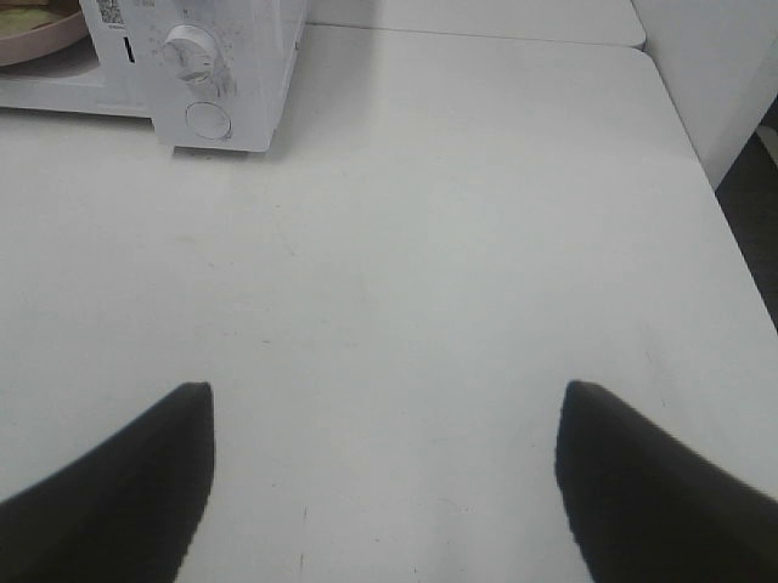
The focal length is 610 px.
With the gripper as reference, the round button located at column 207, row 118 sits to the left.
Measured along the approach axis, the fingertips are short of the round button located at column 207, row 118 by 15.9 inches.
From the hand camera's perspective, the round button located at column 207, row 118 is offset from the gripper centerline by 0.4 inches up.
